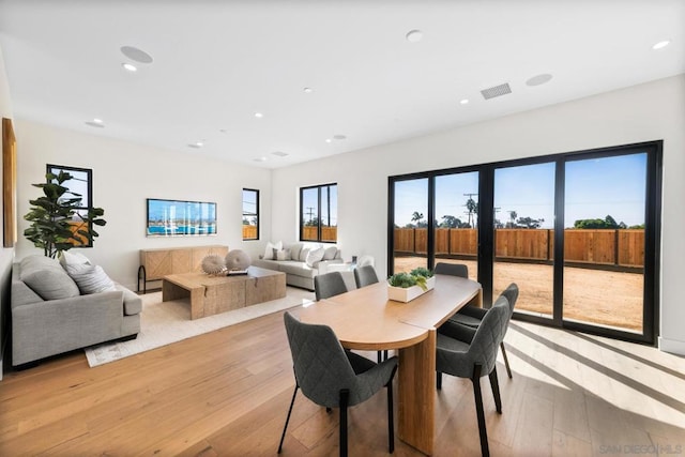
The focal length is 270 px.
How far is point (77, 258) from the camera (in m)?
3.338
